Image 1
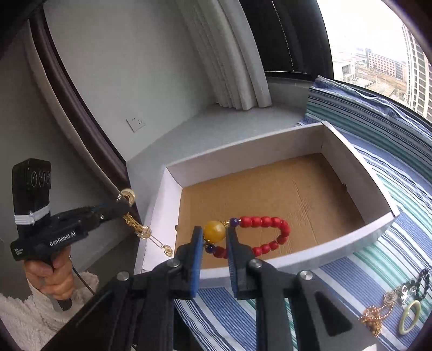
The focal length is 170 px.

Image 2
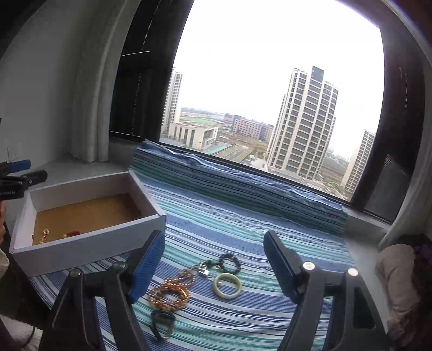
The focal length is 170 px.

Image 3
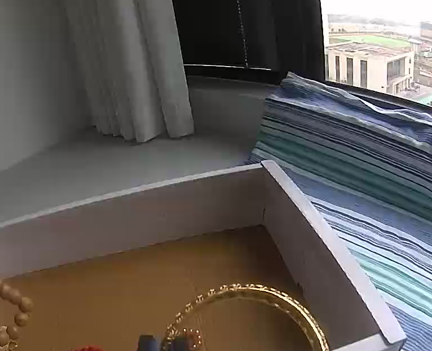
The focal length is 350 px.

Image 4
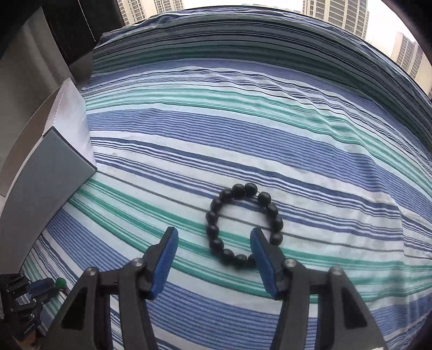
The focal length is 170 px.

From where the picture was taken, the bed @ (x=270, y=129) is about 184 millimetres away.
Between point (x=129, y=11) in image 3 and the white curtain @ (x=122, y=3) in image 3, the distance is 24 millimetres.
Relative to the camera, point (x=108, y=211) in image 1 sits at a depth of 170 millimetres.
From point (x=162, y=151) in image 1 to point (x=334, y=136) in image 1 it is 701 millimetres.
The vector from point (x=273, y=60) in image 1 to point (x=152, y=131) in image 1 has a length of 787 millimetres.
